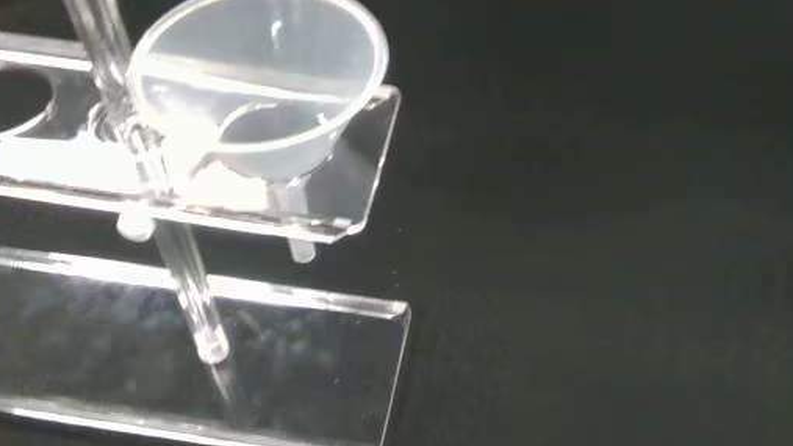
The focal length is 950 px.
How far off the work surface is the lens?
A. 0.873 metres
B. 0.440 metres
B.
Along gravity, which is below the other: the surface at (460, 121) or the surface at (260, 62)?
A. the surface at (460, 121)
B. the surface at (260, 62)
A.
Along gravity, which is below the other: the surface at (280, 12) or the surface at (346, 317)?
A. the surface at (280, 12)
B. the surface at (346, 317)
B.
